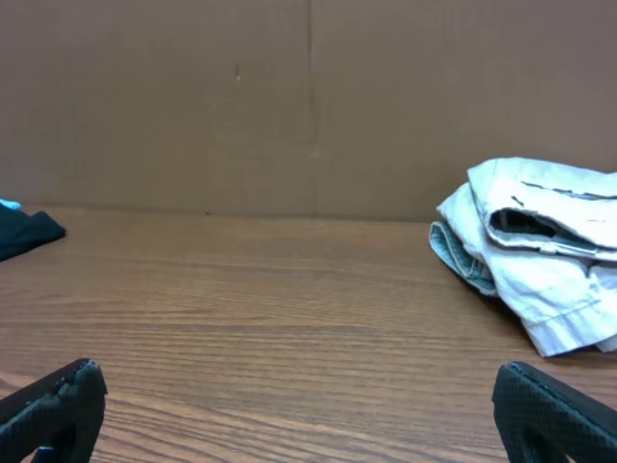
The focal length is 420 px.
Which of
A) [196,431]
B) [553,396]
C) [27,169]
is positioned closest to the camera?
[553,396]

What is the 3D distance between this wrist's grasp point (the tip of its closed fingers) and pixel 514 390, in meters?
0.046

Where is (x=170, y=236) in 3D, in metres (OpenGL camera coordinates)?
(-0.205, -0.007, -0.615)

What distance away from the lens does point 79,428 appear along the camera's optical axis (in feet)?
0.274

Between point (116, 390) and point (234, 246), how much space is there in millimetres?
264

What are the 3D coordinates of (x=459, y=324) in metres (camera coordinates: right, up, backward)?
(0.145, -0.090, -0.404)

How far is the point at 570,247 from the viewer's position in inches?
14.37

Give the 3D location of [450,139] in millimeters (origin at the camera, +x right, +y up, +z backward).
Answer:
(188, 122, -557)

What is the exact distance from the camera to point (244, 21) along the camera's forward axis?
1.720 ft

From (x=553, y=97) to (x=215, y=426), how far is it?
1.705 ft

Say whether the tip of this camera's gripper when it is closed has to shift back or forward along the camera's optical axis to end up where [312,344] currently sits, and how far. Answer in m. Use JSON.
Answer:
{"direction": "forward", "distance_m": 0.293}

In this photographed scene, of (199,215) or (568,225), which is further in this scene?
(199,215)

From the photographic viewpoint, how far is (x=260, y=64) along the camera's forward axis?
55.0 centimetres

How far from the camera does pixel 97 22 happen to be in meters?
0.561

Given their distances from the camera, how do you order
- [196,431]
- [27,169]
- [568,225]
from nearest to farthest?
[196,431]
[568,225]
[27,169]

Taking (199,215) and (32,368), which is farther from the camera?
(199,215)

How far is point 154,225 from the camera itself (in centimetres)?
65.3

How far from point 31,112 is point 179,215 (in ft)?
0.947

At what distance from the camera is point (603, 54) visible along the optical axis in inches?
18.81

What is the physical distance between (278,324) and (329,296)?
0.071 meters

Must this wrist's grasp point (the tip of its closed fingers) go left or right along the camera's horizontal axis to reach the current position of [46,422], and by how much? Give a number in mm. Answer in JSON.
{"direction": "left", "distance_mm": 44}

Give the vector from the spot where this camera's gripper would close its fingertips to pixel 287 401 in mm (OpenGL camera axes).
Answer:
(-14, -100, -233)

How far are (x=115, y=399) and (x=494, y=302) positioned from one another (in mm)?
369

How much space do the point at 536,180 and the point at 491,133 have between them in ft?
0.357

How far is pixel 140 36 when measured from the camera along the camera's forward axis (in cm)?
56.0

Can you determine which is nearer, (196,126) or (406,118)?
(406,118)

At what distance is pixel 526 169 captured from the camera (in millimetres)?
487
